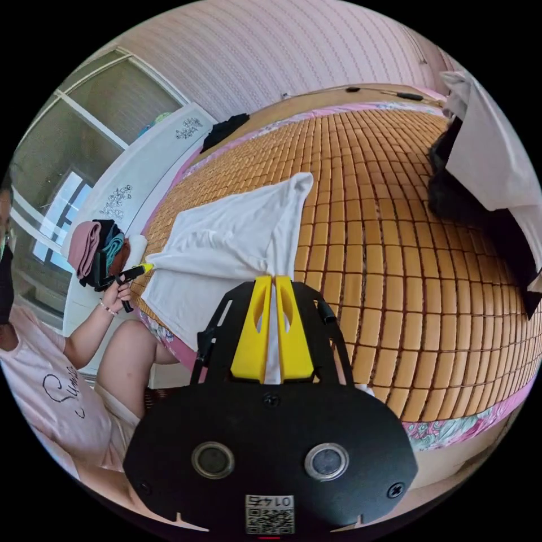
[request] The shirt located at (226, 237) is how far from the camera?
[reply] approx. 27.5 centimetres
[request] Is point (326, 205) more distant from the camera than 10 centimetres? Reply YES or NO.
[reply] YES
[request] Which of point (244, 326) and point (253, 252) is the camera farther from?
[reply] point (253, 252)
